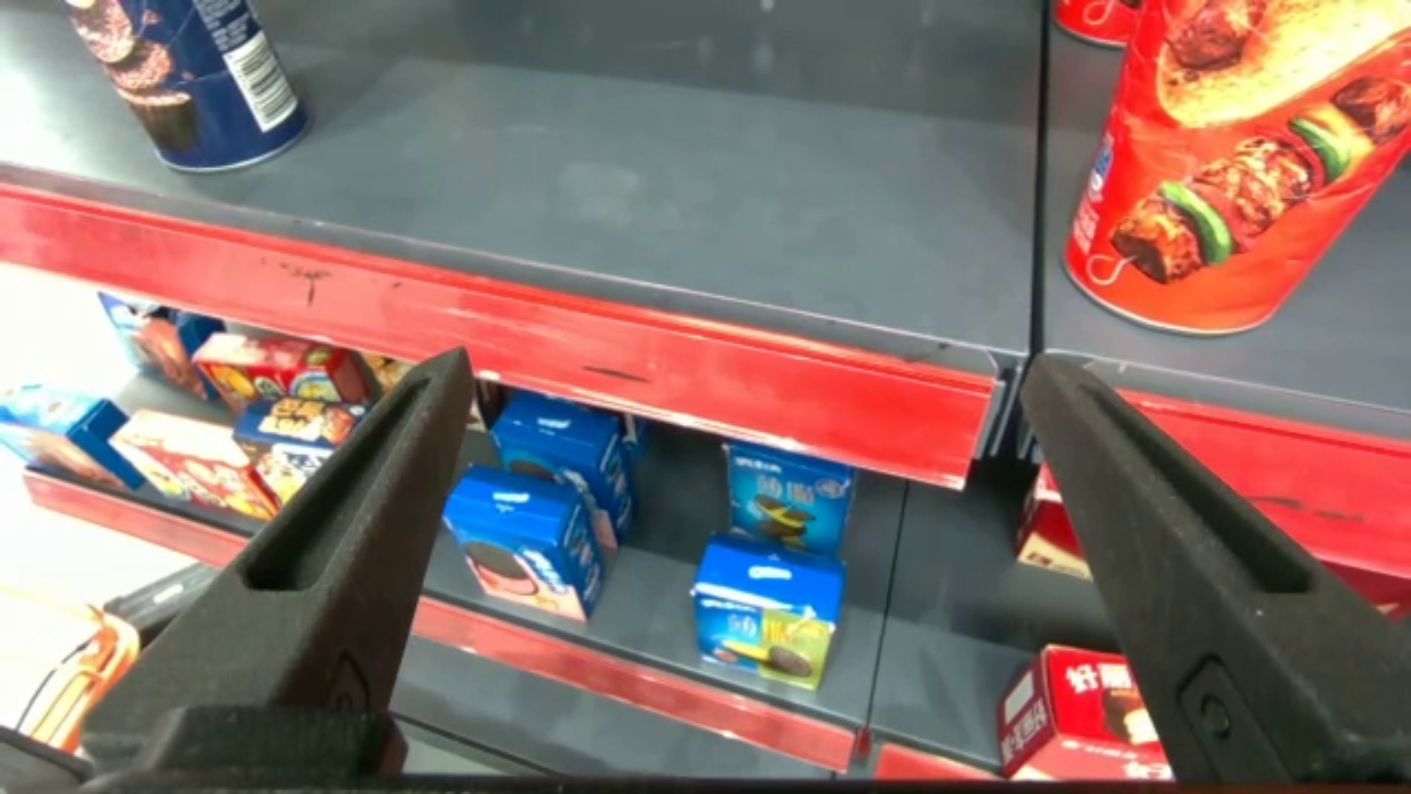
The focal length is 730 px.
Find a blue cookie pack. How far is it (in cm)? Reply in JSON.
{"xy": [766, 592], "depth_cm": 49.9}
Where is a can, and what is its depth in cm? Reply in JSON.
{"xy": [1257, 140], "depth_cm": 18.6}
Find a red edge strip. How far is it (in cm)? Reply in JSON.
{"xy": [664, 693], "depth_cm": 61.3}
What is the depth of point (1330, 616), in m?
0.074
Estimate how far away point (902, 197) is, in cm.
28.8
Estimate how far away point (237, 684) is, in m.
0.065
